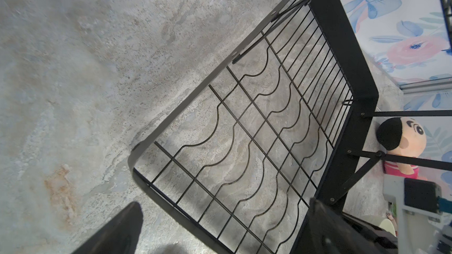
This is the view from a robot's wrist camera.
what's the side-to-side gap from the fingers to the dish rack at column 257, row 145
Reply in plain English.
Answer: Roughly 0.049 metres right for the dish rack at column 257, row 145.
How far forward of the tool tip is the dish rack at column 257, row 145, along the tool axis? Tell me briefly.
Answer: 0.161 metres or so.
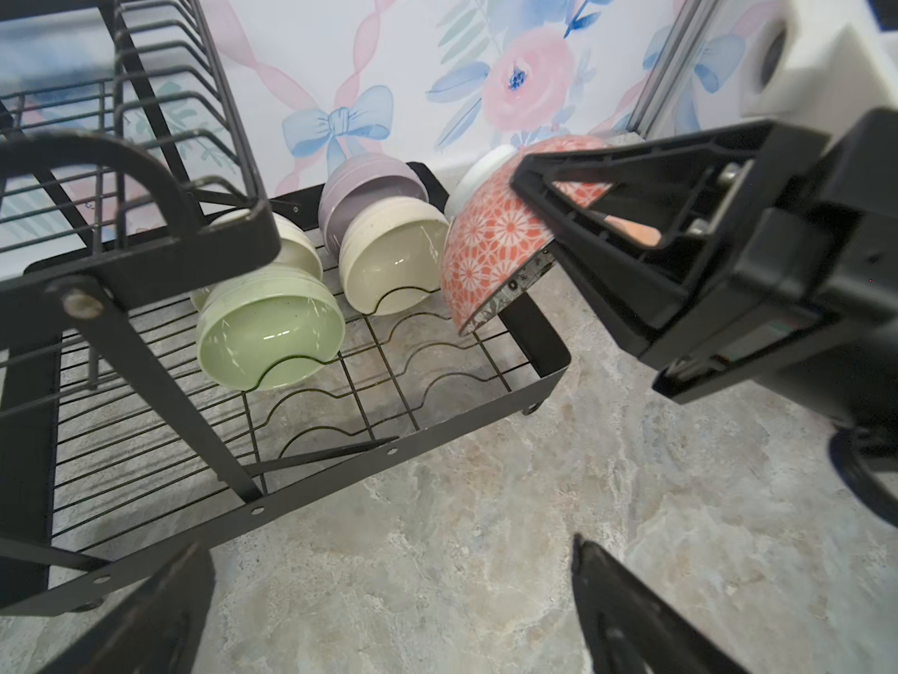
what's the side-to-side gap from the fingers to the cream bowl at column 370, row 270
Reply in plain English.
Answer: Roughly 0.024 metres left for the cream bowl at column 370, row 270.
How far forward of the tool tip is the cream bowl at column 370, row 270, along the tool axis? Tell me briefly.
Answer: 0.300 metres or so.
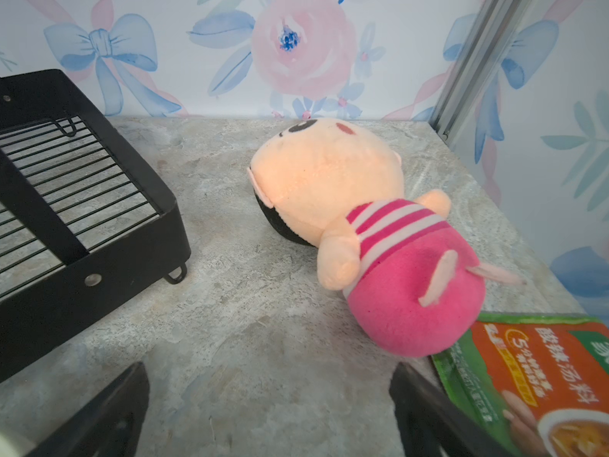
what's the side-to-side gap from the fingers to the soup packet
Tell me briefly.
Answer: Roughly 0.172 metres right for the soup packet.
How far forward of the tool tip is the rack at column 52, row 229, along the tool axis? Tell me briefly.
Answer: 0.046 metres or so.
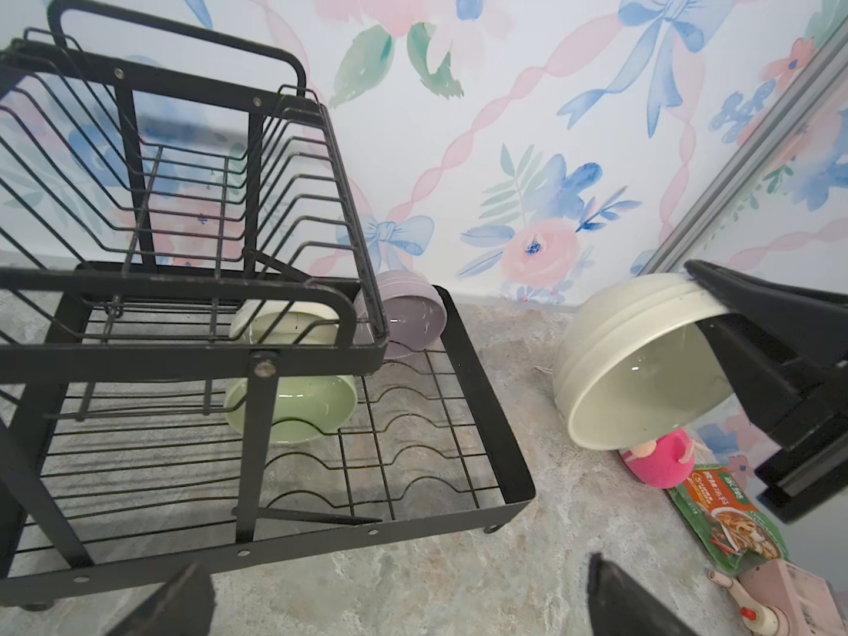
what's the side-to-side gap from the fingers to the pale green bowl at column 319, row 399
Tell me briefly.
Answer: Roughly 0.083 metres left for the pale green bowl.
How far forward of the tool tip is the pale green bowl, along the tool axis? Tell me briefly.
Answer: 0.266 metres or so.
